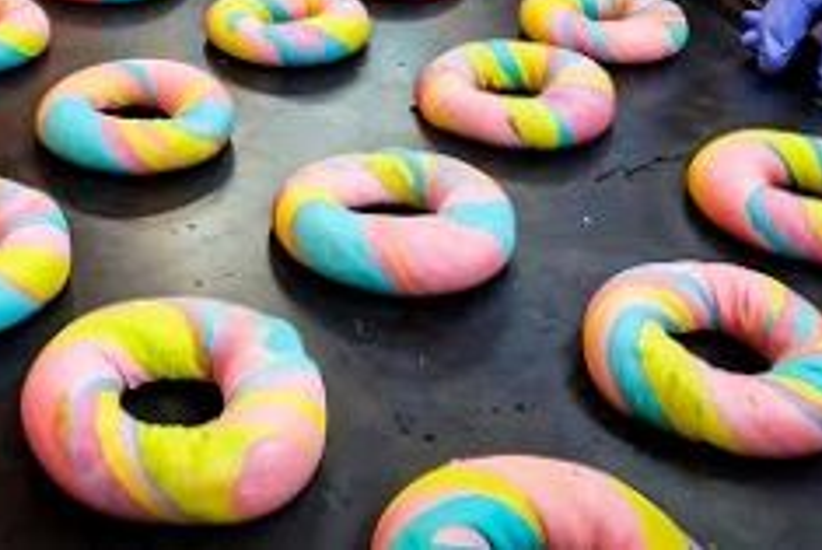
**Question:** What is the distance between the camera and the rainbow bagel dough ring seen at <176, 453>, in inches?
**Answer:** Looks like 24.6in.

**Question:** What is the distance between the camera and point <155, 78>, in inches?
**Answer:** Looks like 35.5in.

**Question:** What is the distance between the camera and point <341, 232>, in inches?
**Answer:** Looks like 29.5in.

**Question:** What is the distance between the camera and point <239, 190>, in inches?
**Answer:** Looks like 33.0in.

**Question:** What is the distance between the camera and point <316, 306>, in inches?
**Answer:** Looks like 29.5in.

